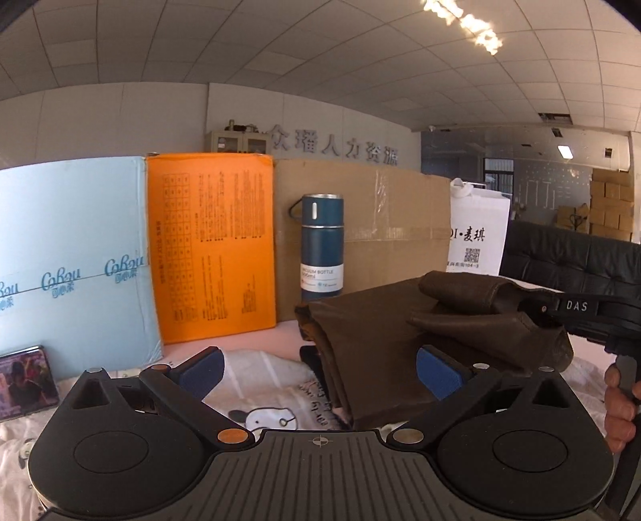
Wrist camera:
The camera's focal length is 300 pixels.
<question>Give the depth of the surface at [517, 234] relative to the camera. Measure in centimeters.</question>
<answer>The surface at [517, 234] sits about 150.4 cm away.</answer>
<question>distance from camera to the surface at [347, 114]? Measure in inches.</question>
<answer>178.2 in.</answer>
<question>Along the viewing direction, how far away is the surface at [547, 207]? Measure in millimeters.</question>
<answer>I'd estimate 4306 mm.</answer>
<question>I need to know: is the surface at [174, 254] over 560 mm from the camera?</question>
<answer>no</answer>
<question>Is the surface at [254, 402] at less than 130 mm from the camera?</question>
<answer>no</answer>
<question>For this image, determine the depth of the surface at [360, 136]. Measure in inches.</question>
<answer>Its depth is about 188.9 in.</answer>
